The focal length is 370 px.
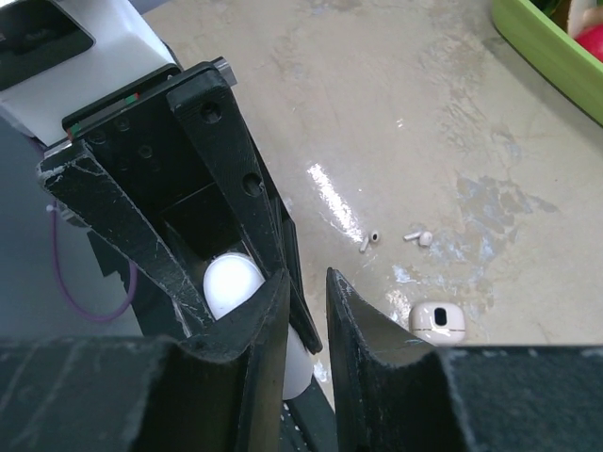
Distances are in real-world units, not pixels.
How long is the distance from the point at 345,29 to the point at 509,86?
238 mm

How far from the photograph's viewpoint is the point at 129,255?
0.145 m

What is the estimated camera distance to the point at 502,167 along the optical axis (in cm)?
44.7

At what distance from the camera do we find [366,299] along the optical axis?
0.417 m

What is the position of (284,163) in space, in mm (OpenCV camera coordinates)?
(-32, -88, 476)

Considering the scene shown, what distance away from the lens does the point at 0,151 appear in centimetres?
51.9

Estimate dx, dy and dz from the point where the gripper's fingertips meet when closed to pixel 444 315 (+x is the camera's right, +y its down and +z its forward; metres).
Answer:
(0.142, 0.069, 0.234)

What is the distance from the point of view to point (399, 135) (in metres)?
0.472

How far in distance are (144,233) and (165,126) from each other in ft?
0.140

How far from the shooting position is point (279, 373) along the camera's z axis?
0.107m

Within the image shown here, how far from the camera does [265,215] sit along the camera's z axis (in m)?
0.154

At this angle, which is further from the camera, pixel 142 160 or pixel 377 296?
pixel 377 296

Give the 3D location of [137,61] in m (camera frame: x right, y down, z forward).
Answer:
(-0.063, -0.062, 0.135)

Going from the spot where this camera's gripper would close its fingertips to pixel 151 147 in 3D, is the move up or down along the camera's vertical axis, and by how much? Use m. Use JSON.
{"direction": "up", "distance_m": 0.052}

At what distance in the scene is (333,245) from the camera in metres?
0.439

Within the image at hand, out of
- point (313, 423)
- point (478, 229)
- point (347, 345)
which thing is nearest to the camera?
point (347, 345)

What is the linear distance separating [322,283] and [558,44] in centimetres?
37.9

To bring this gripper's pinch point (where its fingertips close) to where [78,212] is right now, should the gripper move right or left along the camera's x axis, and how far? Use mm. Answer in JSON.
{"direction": "left", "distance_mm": 82}

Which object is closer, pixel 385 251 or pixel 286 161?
pixel 385 251

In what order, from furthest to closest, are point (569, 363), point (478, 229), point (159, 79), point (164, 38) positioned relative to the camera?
point (164, 38)
point (478, 229)
point (159, 79)
point (569, 363)

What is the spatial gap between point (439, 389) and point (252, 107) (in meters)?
0.515

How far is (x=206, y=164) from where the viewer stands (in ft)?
0.466

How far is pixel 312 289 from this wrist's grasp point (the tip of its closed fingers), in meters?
0.281

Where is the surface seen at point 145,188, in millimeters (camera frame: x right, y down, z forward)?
(-71, -19, 161)

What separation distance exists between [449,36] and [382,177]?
0.236 m

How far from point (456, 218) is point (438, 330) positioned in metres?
0.134

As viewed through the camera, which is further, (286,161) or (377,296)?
(286,161)
